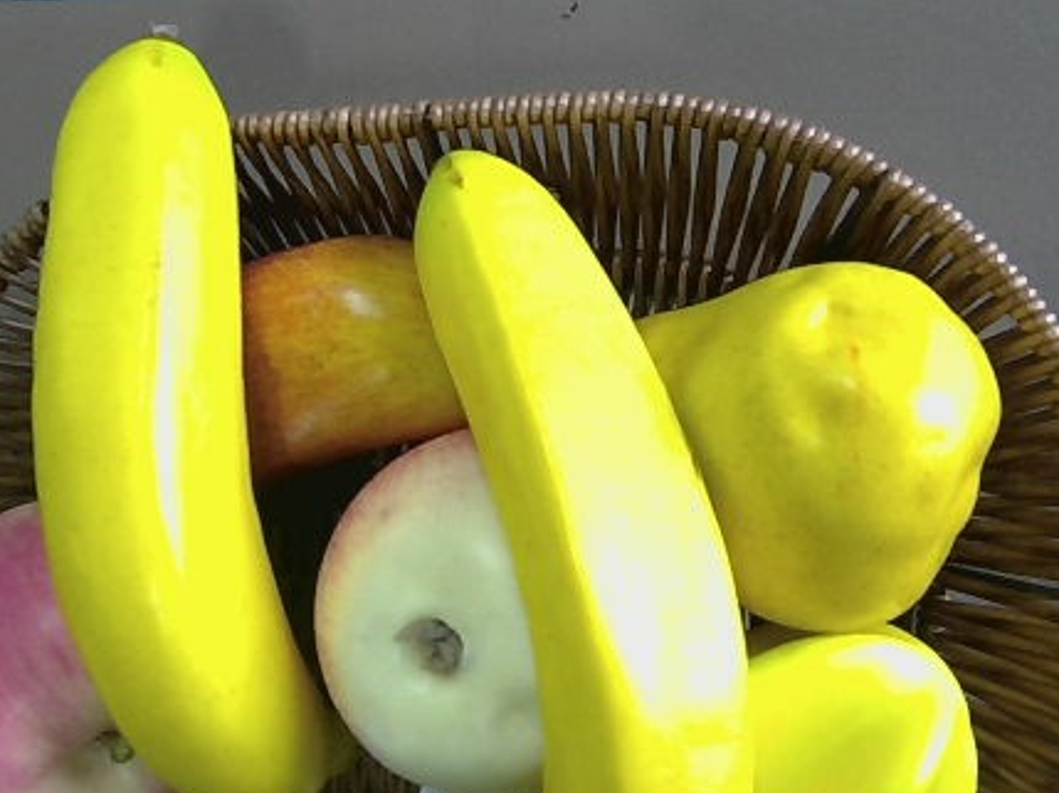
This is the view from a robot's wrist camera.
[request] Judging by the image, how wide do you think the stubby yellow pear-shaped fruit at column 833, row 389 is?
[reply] about 6.0 cm
